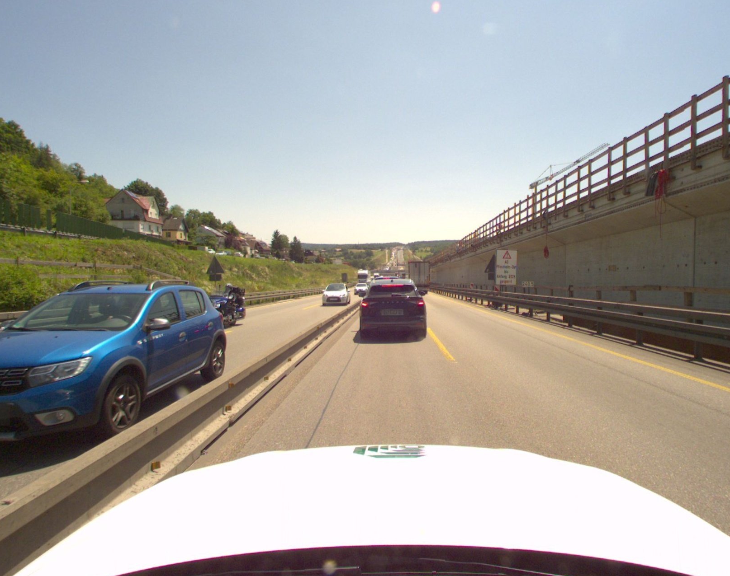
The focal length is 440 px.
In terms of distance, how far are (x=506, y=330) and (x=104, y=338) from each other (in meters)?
10.7

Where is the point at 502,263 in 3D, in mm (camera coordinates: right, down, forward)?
(7608, -1348, 23926)

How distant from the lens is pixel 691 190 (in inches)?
459

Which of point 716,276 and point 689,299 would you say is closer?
point 716,276

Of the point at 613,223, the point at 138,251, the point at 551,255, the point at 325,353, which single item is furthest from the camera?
the point at 138,251

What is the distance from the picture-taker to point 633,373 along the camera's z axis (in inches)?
268

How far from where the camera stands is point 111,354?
16.1 ft

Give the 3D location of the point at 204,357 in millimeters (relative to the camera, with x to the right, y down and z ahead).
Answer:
(-2375, 1013, 6632)

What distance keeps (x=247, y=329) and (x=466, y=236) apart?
37.1 meters

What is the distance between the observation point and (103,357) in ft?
15.9

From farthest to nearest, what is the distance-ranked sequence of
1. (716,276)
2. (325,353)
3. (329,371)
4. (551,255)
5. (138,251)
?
(138,251), (551,255), (716,276), (325,353), (329,371)

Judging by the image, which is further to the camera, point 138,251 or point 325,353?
point 138,251

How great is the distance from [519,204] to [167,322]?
25459mm

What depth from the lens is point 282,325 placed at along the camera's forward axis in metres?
16.1

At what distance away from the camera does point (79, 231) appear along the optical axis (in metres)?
31.7

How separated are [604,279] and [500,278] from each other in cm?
599

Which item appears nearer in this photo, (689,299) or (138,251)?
(689,299)

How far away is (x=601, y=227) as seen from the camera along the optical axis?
17.8m

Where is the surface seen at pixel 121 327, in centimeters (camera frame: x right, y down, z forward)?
(-295, 47, 546)

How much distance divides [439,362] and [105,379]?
5.30 meters

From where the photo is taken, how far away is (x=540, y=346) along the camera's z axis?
9.76 meters

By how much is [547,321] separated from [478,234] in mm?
26542

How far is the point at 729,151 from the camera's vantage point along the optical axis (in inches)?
403
